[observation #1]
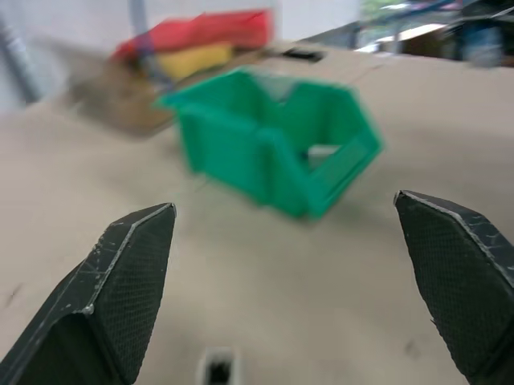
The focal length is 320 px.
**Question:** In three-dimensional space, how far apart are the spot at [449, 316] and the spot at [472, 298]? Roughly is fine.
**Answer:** 1 cm

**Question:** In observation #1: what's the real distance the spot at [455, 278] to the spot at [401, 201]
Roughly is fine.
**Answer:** 3 cm

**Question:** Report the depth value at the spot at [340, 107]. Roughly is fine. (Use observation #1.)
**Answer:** 29 cm

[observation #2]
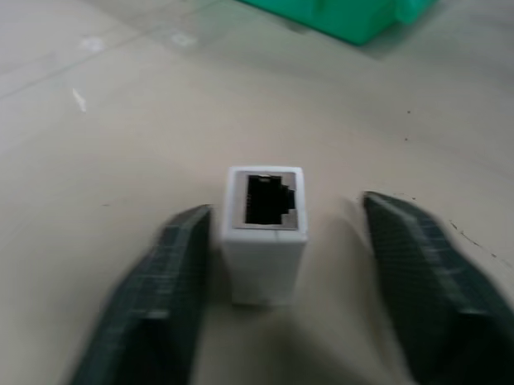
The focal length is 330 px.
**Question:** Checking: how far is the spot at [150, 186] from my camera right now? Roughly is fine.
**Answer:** 12 cm

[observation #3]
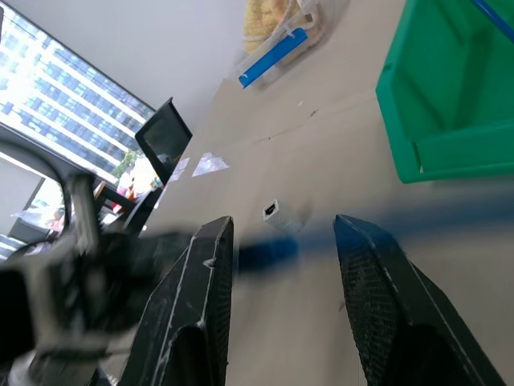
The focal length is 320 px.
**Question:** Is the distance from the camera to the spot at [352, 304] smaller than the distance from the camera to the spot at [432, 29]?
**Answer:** Yes

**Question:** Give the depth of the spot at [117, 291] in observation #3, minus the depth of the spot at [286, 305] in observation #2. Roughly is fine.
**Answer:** 8 cm

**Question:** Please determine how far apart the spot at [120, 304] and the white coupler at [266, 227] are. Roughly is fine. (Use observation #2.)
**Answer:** 3 cm

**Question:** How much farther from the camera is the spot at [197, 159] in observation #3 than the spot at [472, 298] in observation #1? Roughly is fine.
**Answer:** 60 cm

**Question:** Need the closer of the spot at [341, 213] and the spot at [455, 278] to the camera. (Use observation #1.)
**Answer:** The spot at [455, 278]

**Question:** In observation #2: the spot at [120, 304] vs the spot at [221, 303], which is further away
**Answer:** The spot at [221, 303]

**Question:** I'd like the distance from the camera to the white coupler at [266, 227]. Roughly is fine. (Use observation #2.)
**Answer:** 7 cm

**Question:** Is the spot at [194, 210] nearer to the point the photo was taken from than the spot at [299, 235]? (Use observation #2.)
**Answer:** No

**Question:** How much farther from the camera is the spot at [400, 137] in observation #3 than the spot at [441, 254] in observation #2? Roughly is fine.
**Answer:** 12 cm

